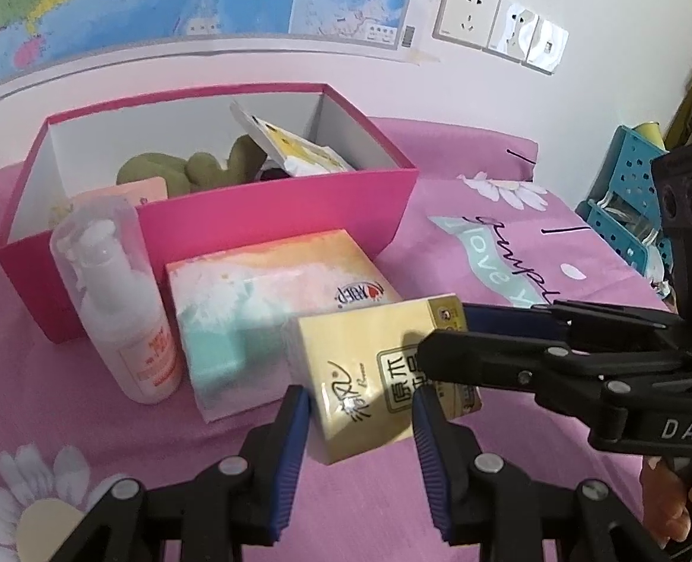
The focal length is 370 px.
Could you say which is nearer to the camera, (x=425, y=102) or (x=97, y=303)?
(x=97, y=303)

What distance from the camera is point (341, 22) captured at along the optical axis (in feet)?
1.050

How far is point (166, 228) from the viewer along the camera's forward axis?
0.604 ft

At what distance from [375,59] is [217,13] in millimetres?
187

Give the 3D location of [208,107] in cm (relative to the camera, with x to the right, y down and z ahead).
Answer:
(-12.9, -16.4, 29.8)

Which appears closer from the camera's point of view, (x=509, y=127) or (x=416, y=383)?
(x=416, y=383)

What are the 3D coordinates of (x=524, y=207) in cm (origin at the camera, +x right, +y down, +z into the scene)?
(23.9, -10.3, 44.6)

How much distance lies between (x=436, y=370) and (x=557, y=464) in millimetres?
167

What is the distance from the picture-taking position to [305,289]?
19.7 centimetres

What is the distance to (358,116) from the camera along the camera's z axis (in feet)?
0.988

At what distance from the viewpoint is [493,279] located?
31.8cm

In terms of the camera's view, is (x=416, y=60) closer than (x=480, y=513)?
No

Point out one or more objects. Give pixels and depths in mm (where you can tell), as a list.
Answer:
- yellow tissue pack (357, 371): 115 mm
- large tissue pack (268, 300): 186 mm
- pink box (280, 211): 217 mm
- pump bottle (126, 312): 142 mm
- pink bedspread (19, 395)
- wipes pack (292, 146)

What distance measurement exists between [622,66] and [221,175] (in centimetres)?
76.3

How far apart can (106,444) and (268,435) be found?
0.148 metres

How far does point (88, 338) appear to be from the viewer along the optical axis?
207 mm

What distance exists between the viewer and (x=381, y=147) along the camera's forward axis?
0.281 meters

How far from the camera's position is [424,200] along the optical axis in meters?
0.388
